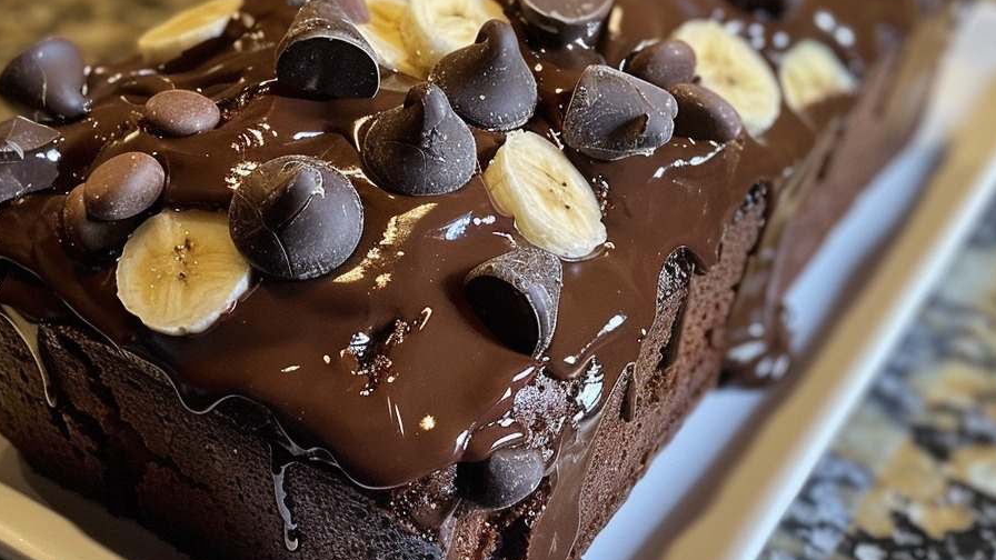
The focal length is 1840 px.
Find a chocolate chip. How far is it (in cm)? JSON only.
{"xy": [296, 217], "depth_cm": 34.2}
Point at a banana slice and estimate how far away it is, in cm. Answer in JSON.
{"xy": [181, 271], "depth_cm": 35.5}
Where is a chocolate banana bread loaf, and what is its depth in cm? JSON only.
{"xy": [456, 195], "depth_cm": 36.5}
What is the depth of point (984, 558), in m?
0.422
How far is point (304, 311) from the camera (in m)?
0.349
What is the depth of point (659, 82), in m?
0.402
